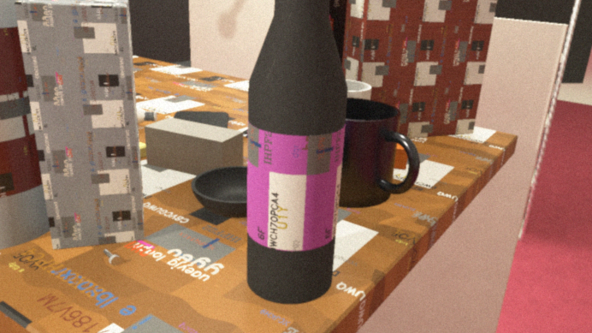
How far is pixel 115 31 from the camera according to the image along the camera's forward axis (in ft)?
1.080

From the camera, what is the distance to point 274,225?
301 mm

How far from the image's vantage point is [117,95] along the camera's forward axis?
1.129ft

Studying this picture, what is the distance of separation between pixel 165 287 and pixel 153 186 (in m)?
0.171

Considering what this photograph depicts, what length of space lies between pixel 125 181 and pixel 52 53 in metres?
0.099

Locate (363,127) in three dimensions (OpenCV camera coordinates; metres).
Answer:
(0.059, -0.035, 0.427)

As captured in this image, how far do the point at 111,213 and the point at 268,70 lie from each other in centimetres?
17.9

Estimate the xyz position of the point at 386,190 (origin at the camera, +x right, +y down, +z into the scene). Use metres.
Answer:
(0.084, 0.022, 0.451)

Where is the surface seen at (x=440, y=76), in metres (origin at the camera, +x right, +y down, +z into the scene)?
(0.193, -0.120, 0.646)

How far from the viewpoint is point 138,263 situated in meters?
0.359

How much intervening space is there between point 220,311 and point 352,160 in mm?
187

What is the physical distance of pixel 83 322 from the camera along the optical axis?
0.299 meters

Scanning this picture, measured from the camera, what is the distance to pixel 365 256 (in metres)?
0.378

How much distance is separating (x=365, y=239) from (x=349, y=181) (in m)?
0.065

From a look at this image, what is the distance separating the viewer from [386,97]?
0.629 metres

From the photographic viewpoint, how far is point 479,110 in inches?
35.70

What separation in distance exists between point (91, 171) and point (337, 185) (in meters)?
0.178

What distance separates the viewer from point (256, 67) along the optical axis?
286 mm
